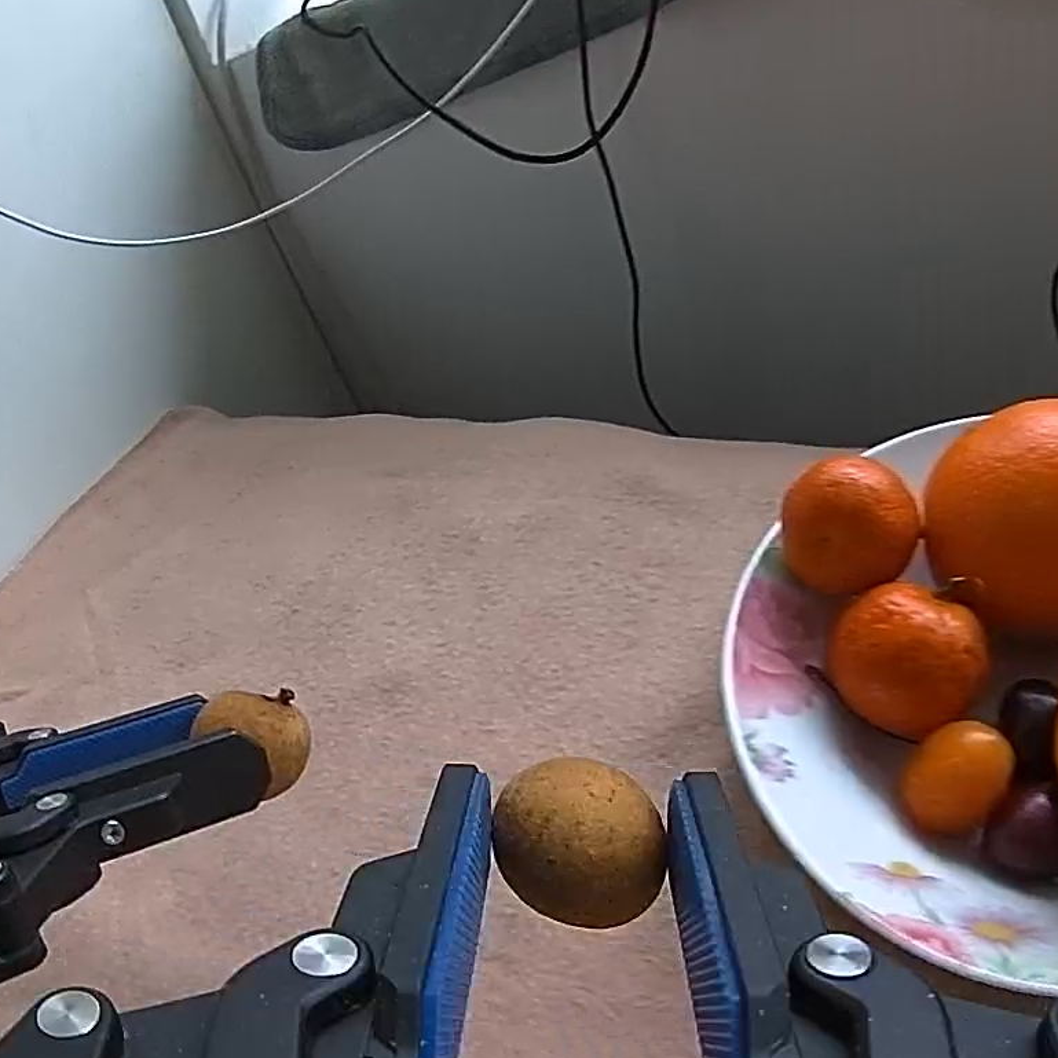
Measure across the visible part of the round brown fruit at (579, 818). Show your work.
True size ≈ 2.5 cm
Edges: (579, 758), (579, 926)
Size in pixels = 926 - 758 = 168 px
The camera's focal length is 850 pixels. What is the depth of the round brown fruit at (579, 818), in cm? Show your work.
Distance from the camera = focal length × true size / size in pixels = 850 × 2.5 / 168 = 12.6 cm
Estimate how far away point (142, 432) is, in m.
0.471
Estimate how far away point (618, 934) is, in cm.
19.6
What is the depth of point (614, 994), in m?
0.185
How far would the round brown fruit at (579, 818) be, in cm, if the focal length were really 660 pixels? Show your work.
Distance from the camera = focal length × true size / size in pixels = 660 × 2.5 / 168 = 9.8 cm
